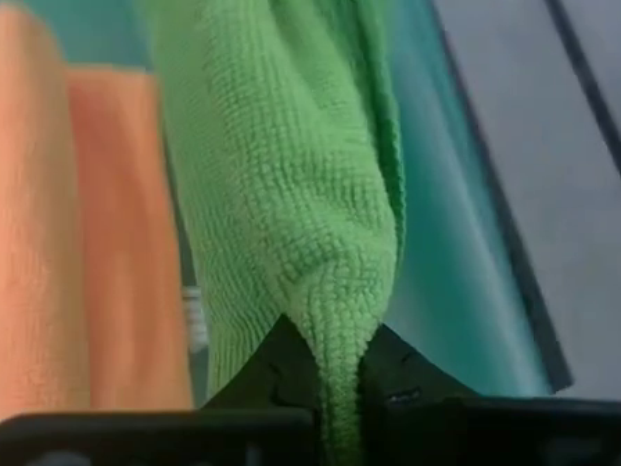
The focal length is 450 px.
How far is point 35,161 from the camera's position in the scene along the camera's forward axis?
0.421ft

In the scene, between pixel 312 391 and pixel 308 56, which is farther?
pixel 308 56

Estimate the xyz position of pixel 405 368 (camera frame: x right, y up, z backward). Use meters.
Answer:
(0.015, -0.021, -0.072)

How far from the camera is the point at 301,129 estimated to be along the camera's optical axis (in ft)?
0.34

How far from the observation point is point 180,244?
0.16 meters

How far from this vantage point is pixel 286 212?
98 millimetres

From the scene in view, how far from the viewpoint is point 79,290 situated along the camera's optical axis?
12.9 centimetres

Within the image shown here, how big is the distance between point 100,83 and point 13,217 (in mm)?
63

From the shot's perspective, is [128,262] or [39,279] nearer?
[39,279]

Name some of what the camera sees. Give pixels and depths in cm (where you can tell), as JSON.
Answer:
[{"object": "bin", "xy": [462, 264]}, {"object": "green towel", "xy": [282, 180], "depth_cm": 10.1}]

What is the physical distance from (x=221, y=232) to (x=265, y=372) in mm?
56

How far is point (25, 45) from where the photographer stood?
0.439 ft

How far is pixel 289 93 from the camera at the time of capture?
10.8 cm

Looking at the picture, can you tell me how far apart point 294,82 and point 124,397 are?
0.356ft

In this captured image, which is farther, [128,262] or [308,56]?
[128,262]

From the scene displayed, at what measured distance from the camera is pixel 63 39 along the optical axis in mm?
190

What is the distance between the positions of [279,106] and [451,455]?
8.3cm

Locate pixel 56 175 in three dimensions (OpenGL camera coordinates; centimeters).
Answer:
(-7.8, 1.8, -13.1)
